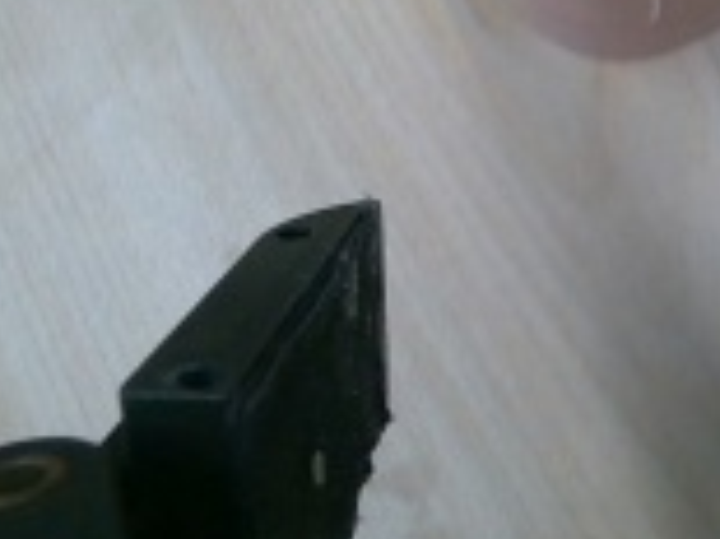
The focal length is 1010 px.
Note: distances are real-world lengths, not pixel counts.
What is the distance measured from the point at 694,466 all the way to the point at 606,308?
0.027 m

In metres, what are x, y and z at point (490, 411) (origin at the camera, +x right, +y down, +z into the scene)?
(0.020, 0.022, 0.157)

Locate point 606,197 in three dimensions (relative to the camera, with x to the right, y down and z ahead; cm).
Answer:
(3.8, -1.1, 15.4)

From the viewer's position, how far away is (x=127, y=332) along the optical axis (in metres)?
0.173

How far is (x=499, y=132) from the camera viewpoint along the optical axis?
15.9 centimetres

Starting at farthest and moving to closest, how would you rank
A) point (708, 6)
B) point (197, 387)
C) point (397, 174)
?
point (397, 174) → point (708, 6) → point (197, 387)

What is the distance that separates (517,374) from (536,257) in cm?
1.8

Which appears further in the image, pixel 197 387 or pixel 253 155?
pixel 253 155

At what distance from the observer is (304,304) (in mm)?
81

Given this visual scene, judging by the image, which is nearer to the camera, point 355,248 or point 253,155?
point 355,248

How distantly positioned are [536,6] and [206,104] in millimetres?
57

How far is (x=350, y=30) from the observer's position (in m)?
0.166

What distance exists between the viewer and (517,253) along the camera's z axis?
15.7cm

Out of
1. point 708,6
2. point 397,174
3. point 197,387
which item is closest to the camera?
point 197,387

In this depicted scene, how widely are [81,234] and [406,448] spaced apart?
6.3 centimetres

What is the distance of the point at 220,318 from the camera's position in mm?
78

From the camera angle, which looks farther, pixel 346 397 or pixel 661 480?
pixel 661 480

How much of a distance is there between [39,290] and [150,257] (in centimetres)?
1.9

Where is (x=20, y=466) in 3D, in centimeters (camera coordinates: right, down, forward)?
(-2.1, 1.3, 7.3)

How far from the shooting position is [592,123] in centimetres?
15.5

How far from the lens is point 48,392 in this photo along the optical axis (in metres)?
0.176

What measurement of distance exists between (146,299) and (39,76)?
42mm

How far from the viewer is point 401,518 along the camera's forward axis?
160mm
